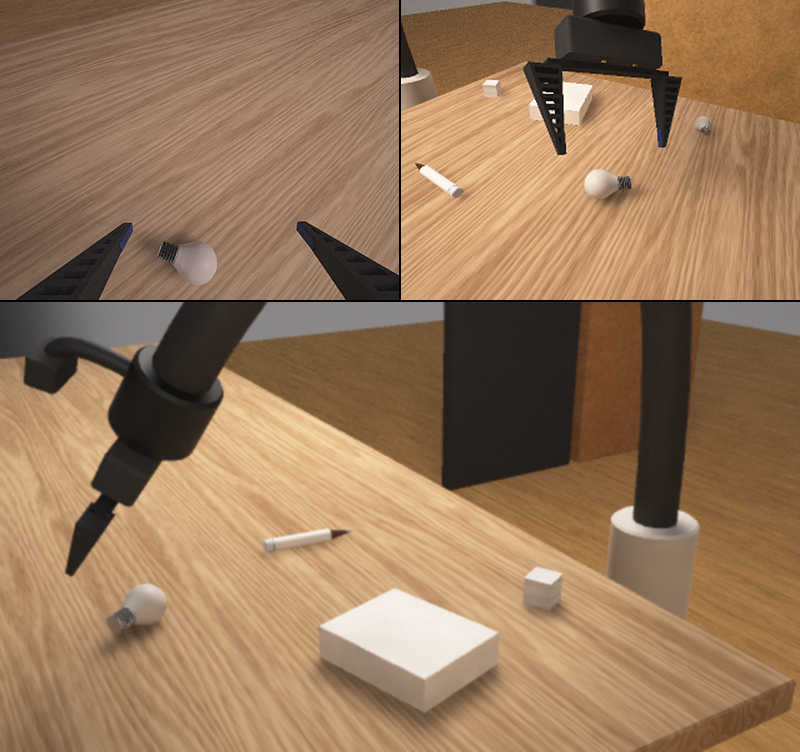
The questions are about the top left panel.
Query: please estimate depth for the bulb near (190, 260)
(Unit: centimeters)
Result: 17.0 cm.
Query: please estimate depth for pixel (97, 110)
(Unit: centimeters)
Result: 23.7 cm.
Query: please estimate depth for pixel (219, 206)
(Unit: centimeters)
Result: 22.4 cm.
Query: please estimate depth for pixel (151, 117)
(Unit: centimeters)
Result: 24.8 cm.
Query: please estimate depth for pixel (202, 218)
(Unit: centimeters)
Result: 21.6 cm.
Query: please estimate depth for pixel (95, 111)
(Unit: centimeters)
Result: 23.6 cm.
